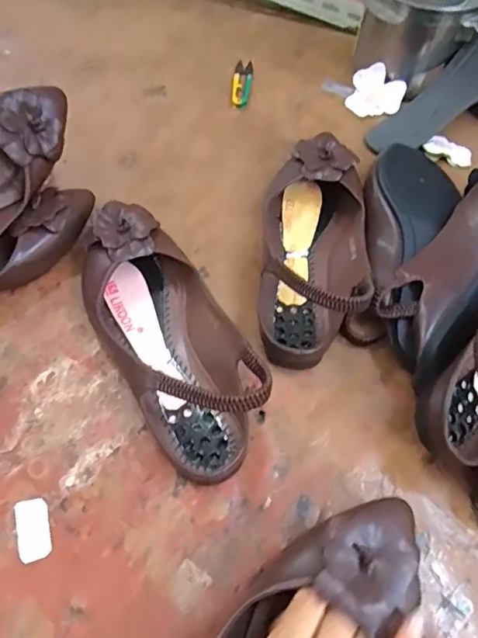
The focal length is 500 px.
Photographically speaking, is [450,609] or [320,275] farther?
[320,275]

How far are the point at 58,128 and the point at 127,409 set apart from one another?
10.31 inches

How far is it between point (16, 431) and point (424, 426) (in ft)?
0.989

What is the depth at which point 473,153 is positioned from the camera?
58.3 cm

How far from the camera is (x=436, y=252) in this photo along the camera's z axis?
0.427 metres

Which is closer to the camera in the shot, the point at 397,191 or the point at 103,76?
the point at 397,191

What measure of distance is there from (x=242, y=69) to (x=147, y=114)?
148 millimetres

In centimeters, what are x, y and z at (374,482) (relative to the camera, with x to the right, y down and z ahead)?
(10.0, 12.1, 36.9)

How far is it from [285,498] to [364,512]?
6.4 centimetres

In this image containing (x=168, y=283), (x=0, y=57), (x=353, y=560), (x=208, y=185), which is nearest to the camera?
(x=353, y=560)

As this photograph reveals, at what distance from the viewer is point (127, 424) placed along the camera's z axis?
0.387 m

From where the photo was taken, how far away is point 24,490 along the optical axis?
358 millimetres

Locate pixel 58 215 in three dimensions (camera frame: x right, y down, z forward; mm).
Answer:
(-160, -92, 445)

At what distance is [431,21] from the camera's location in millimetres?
561

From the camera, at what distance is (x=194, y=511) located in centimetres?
35.3

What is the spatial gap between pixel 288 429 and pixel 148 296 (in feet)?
0.559

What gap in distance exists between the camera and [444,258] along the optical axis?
1.386 feet

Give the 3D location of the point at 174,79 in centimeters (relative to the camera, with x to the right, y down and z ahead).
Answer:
(-7.9, -29.7, 62.0)

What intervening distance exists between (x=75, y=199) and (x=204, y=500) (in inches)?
11.49

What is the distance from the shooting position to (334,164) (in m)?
0.488

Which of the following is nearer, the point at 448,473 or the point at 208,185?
the point at 448,473

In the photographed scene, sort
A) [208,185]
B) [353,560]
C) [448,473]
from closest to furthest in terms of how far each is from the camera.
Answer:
[353,560], [448,473], [208,185]

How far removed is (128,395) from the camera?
401 mm
